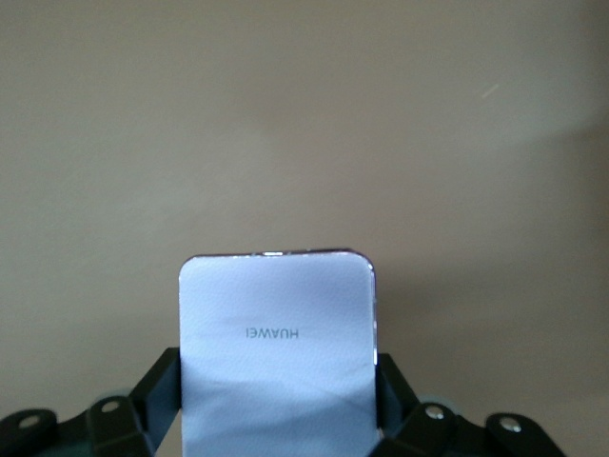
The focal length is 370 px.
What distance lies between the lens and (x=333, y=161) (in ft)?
0.97

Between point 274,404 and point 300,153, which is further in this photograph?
point 300,153

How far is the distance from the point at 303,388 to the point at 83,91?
0.945 feet

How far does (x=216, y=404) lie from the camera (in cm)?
14.0

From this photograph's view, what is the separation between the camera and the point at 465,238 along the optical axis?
29.8cm

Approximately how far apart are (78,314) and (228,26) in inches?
10.16

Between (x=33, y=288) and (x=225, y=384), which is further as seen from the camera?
(x=33, y=288)

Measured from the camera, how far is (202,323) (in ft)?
0.47

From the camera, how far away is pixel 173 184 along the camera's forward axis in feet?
0.95

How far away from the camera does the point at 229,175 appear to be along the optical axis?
0.958 feet

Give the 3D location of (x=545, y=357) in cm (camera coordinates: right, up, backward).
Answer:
(19.4, -10.4, -29.6)

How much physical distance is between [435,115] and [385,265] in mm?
129

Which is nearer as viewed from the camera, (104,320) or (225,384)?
(225,384)

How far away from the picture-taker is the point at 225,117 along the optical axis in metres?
0.29

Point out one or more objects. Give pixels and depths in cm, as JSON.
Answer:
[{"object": "lilac phone", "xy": [276, 347], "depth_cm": 13.9}]

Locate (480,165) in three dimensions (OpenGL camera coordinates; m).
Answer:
(0.142, 0.053, -0.301)

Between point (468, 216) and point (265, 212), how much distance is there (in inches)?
6.46

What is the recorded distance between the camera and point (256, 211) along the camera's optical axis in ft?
0.96
